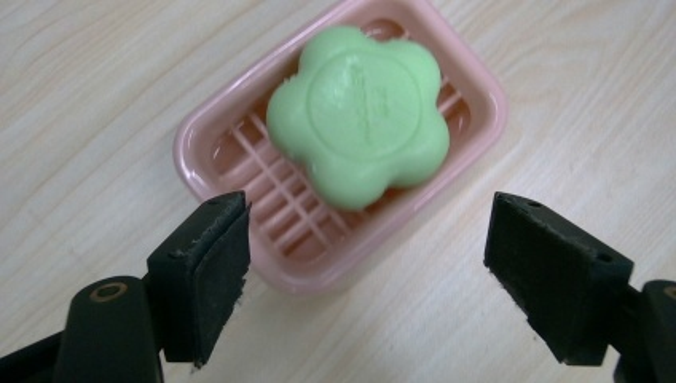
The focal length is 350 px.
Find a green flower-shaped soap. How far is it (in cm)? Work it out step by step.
Pixel: (359, 110)
Edge pixels: (306, 45), (424, 181)
Apparent size = sqrt((424 - 306)^2 + (181 - 45)^2) = 180 px
Real size: about 6.6 cm
Distance = focal length * real size / apparent size = 350 * 6.6 / 180 = 12.8 cm
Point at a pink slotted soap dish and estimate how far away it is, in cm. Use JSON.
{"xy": [224, 139], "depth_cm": 14.7}
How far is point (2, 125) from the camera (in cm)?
15.8
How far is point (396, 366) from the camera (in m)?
0.16
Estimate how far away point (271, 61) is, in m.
0.14
